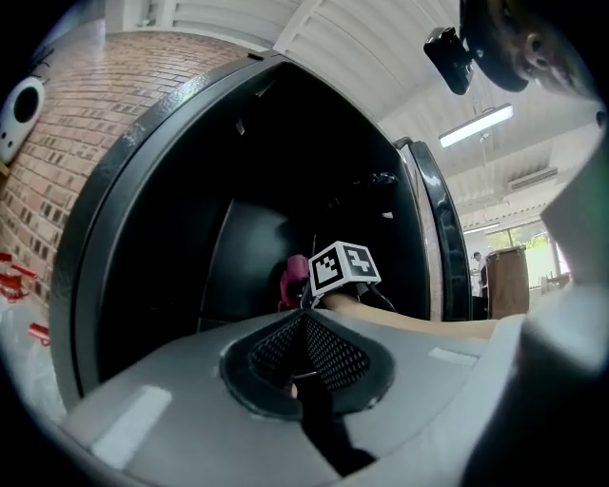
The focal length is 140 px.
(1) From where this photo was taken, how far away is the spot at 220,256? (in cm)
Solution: 30 cm
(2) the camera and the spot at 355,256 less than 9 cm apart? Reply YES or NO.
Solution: NO
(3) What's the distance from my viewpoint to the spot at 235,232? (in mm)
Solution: 334 mm
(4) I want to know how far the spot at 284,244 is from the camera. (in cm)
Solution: 40 cm
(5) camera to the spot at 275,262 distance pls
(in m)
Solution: 0.38 m
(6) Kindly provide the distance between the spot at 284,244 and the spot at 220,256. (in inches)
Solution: 7 in
